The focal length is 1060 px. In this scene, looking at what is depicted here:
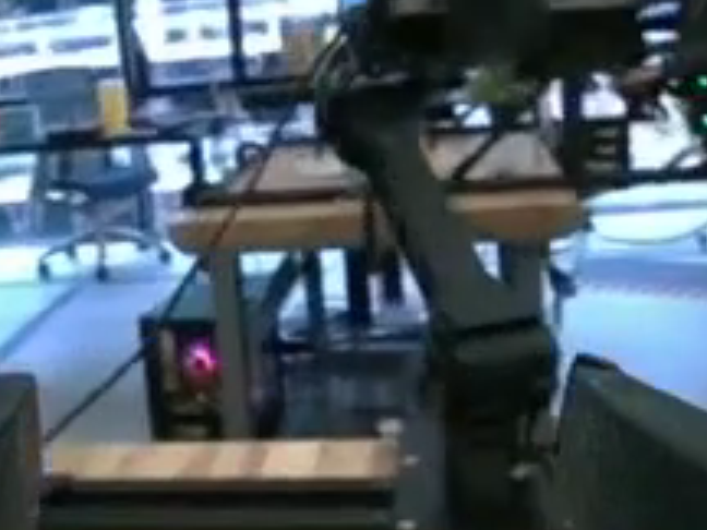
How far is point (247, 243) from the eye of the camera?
6.735 ft

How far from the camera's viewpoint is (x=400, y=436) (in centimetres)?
88.7

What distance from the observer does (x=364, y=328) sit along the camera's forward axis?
133.39 inches

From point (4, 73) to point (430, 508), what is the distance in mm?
4225

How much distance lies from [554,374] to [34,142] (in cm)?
393.4

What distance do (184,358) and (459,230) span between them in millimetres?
1998

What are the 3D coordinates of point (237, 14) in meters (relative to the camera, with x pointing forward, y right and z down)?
(4.463, -0.507, -1.066)

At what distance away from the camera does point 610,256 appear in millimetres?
4718

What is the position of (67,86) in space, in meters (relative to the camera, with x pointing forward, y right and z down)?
(4.530, -1.270, -0.787)

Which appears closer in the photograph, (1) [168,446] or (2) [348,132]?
(2) [348,132]

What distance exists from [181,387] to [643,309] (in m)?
2.013

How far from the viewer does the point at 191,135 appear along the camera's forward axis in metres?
4.108

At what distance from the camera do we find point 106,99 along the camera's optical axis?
4444mm

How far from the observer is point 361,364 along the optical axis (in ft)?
10.387

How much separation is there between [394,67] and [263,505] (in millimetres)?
400

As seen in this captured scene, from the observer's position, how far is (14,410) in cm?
9.3

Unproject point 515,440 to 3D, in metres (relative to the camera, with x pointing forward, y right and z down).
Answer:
(0.753, 0.106, 0.119)

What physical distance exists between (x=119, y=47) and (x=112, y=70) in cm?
10.4

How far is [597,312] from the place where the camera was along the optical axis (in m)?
4.064
